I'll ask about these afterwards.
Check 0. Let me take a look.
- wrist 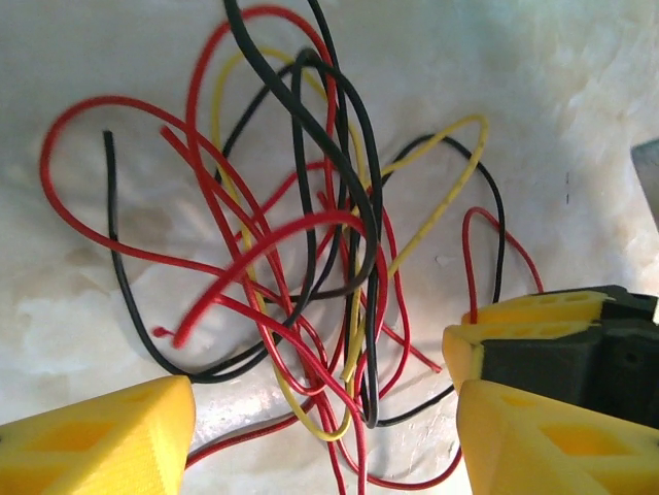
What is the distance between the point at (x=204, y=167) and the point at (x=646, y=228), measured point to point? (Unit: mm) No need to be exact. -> Around 339mm.
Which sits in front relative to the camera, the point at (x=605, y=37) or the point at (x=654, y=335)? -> The point at (x=654, y=335).
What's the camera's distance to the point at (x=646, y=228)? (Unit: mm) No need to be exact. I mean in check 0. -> Around 316mm.
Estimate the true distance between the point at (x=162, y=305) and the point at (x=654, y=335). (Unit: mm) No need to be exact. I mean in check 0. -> Around 174mm.
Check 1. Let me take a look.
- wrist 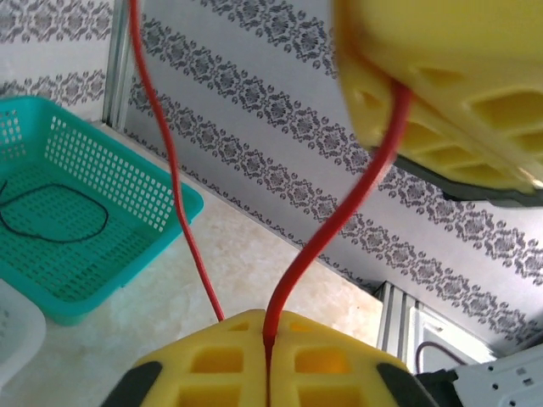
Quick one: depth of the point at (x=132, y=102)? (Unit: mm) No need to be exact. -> Around 767mm.
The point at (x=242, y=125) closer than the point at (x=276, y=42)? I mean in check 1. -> No.
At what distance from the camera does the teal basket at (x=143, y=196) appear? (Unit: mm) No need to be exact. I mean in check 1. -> Around 541mm.
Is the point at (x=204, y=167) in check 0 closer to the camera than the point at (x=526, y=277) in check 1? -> Yes.
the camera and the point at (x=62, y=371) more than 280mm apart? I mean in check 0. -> No.
